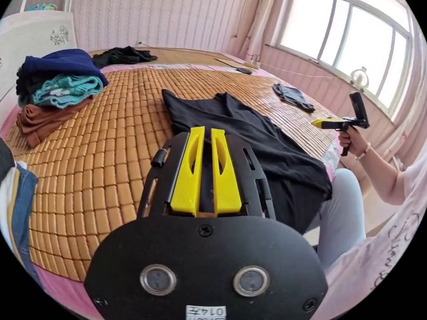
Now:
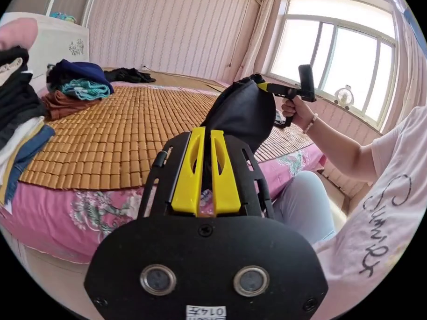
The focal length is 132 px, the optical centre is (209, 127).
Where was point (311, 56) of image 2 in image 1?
[325, 31]
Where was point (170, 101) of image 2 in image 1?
[185, 85]
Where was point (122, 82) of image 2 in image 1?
[116, 65]
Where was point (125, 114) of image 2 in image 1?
[131, 115]
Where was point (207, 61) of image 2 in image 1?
[210, 33]
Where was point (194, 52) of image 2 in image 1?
[195, 22]
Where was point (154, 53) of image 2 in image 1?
[150, 27]
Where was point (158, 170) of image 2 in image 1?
on the gripper
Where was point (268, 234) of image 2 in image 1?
on the gripper
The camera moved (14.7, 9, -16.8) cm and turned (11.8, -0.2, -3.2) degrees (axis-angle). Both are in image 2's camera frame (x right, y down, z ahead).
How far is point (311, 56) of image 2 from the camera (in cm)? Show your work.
Same point in image 1: (325, 31)
Lens distortion: too large to triangulate
Depth ~ 166.4 cm
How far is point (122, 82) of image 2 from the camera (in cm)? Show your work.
Same point in image 1: (116, 65)
Lens distortion: too large to triangulate
Depth ~ 100.2 cm
